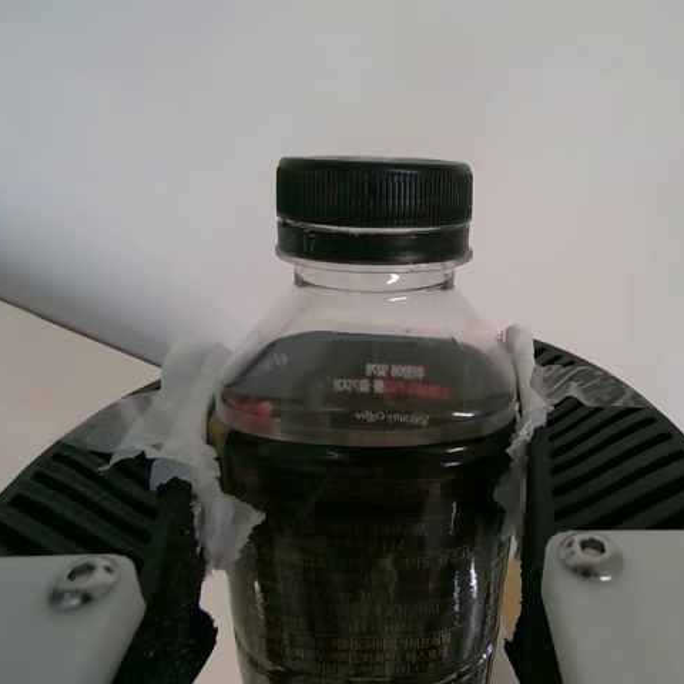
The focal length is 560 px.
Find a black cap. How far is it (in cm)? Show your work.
Position in the image: (412, 198)
Edges: (372, 262), (375, 158)
Apparent size = √((375 - 372)² + (262 - 158)²) = 104 px
Actual size ≈ 1.7 cm
Distance = focal length × actual size / apparent size = 560 × 1.7 / 104 = 9.2 cm
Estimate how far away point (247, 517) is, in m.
0.093
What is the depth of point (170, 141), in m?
0.472
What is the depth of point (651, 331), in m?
0.806
